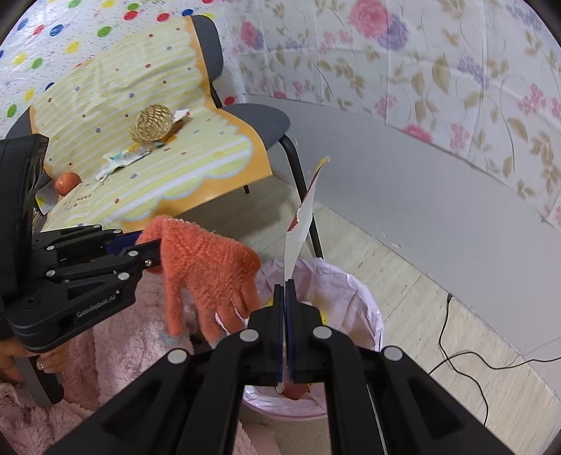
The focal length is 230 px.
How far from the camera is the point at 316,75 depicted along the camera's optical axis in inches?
21.21

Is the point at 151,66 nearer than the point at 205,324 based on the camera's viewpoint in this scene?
No

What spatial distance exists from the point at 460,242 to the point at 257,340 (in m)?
0.60

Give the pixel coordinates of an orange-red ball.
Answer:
(68, 183)

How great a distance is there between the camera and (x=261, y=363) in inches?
2.63

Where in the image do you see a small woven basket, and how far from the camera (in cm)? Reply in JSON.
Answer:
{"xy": [152, 128], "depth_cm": 41.9}

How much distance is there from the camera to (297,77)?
1.955 feet

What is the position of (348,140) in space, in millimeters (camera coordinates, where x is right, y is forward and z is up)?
(196, 603, 255)

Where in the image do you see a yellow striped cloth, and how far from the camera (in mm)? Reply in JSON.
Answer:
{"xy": [141, 172], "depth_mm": 338}

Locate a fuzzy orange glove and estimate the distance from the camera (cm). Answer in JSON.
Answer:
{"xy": [207, 267], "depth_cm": 15.8}

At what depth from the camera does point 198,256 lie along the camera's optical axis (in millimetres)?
153

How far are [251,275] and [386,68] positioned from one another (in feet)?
1.67

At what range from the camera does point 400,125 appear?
1.443ft

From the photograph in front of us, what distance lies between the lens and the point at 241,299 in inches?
7.12

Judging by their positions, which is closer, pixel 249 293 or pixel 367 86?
pixel 249 293

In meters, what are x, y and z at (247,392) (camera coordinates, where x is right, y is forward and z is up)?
(-0.046, 0.256, -0.234)

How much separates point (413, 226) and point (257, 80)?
761mm

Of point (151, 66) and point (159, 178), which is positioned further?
point (151, 66)

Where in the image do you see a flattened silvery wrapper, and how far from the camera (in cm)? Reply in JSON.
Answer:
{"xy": [123, 163], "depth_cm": 37.6}

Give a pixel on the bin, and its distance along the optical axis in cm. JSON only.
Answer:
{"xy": [365, 311], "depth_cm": 33.0}

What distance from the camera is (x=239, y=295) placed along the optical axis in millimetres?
179

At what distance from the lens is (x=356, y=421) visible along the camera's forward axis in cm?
3.8

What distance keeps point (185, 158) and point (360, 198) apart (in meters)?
0.56
